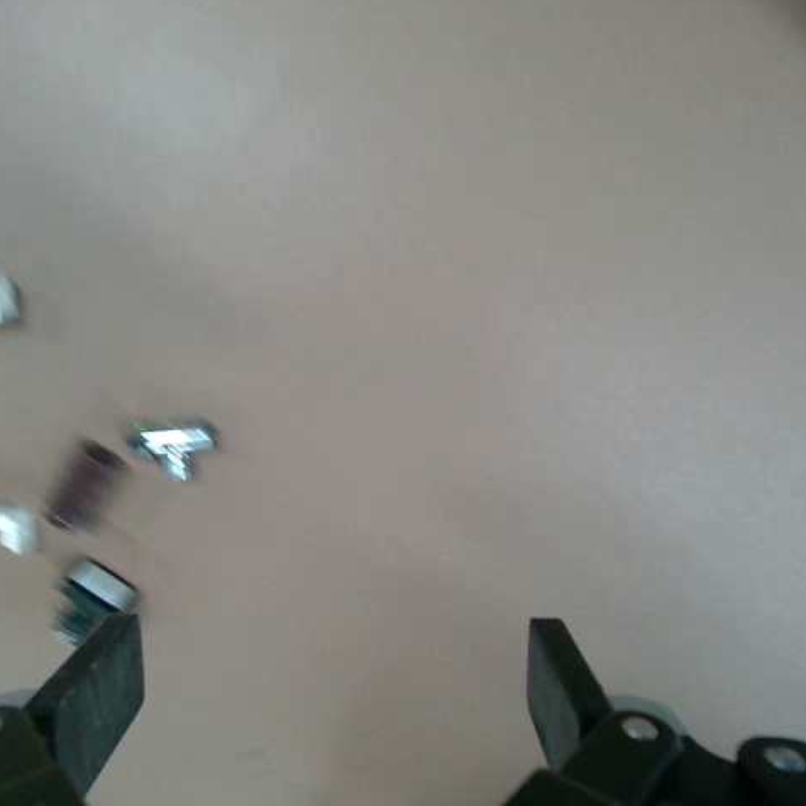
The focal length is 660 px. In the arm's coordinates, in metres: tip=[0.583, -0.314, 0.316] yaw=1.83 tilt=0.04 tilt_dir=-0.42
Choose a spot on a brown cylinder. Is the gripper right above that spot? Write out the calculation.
Brown cylinder: at (90, 476)
Where the gripper would land: (373, 439)
Offset right in the image ~ -0.204 m
Offset up in the image ~ -0.021 m
Image right, in the arm's axes = (cos(yaw), sin(yaw)) = (cos(1.83), sin(1.83)) = (-0.256, 0.967)
Image up, in the arm's axes = (-sin(yaw), cos(yaw)) = (-0.967, -0.256)
Move = offset right * image right + offset up * image up = -0.204 * (-0.256, 0.967) + (-0.021) * (-0.967, -0.256) = (0.073, -0.192) m
Target = tip + move = (0.583, -0.314) + (0.073, -0.192) = (0.656, -0.506) m
Distance to move = sqrt(0.073**2 + (-0.192)**2) = 0.205 m
Lined up (within 0.02 m)? 0.205 >= 0.02, so no
